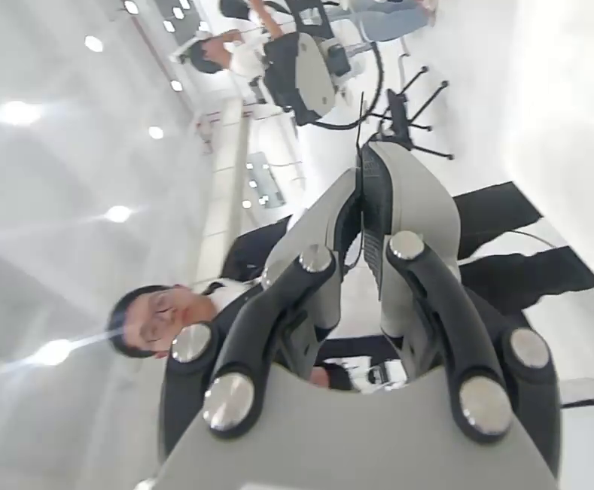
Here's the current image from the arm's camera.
Where along the depth axis is point <498, 55>, counting from the camera? [feet] Round it.
=> Roughly 5 feet.
Of point <453, 160> and point <178, 366>, which sits deeper in the scene?
=> Point <453, 160>.
What is the depth value of point <77, 207>? [feet] Round it.
=> Roughly 16 feet.
distance from camera to point <33, 171>? [feet] Round it.
=> Roughly 14 feet.
